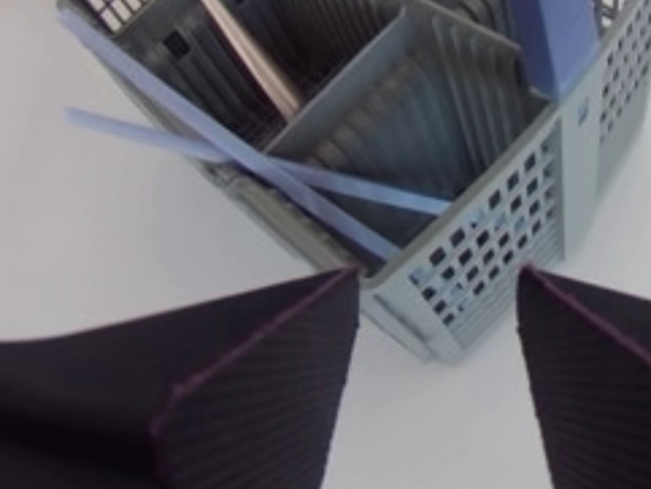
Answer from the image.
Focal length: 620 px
which farther pixel (317, 122) or pixel (106, 247):
pixel (106, 247)
pixel (628, 255) or pixel (55, 87) farther away:
pixel (55, 87)
lens-to-pixel (584, 90) distance:
15cm
pixel (465, 233) camera range:
15cm
pixel (498, 457) depth estimate:
22cm
point-to-point distance pixel (317, 122)–pixel (55, 87):
31cm
